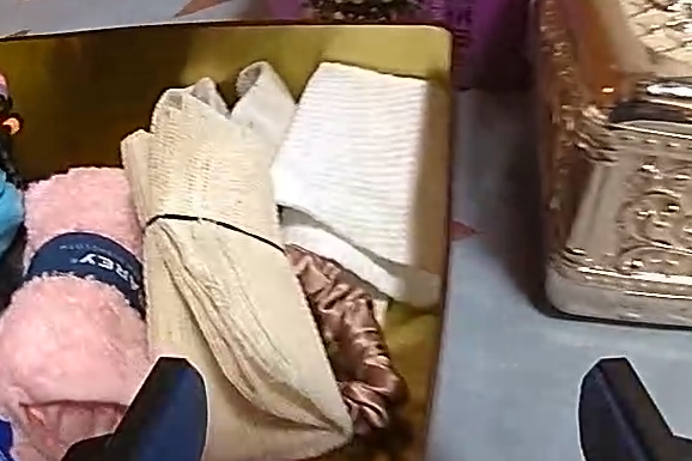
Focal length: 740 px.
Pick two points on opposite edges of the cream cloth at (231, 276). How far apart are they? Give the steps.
Real size ≈ 4.0 cm
Opposite edges: (148, 303), (286, 259)
Apparent size = sqrt((286 - 148)^2 + (303 - 259)^2) = 145 px
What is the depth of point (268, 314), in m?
0.181
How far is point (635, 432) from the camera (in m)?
0.092
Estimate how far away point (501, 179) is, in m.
0.295
